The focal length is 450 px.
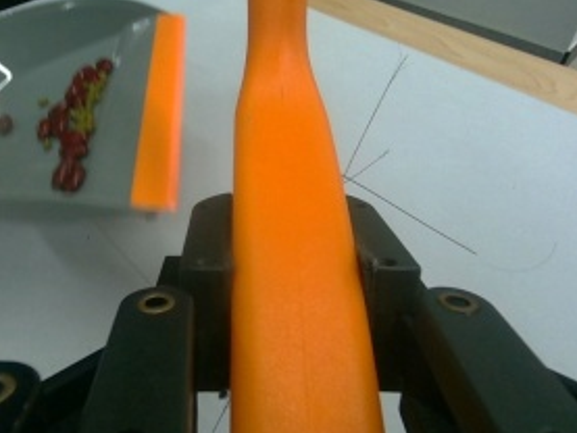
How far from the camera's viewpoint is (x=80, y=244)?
0.246m

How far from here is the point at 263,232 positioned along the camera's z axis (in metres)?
0.086

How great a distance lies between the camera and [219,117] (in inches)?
12.86

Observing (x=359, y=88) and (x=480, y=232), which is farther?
(x=359, y=88)

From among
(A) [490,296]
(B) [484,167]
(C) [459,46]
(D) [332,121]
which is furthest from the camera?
(C) [459,46]

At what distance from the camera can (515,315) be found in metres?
0.231

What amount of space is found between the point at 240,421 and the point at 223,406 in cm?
13.7

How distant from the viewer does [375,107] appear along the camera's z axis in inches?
13.43

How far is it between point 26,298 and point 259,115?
0.608 ft

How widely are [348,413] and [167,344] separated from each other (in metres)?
0.029

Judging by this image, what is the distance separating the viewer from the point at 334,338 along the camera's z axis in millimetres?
75

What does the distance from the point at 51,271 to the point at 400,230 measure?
0.195 meters

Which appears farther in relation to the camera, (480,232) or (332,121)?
(332,121)

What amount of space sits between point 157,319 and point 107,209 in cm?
21.9

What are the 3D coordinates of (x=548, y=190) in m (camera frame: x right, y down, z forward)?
(0.155, -0.016, 0.288)

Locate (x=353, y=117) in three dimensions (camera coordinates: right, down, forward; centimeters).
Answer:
(4.6, -7.1, 33.1)

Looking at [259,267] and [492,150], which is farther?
[492,150]

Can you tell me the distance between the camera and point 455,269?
247 mm

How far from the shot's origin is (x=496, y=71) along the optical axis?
40.7 centimetres

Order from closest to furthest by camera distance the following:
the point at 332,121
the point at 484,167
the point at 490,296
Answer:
1. the point at 490,296
2. the point at 484,167
3. the point at 332,121

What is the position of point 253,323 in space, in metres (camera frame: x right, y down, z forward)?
(-0.006, 0.018, 0.075)

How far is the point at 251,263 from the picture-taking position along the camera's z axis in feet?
0.268

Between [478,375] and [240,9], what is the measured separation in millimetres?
450
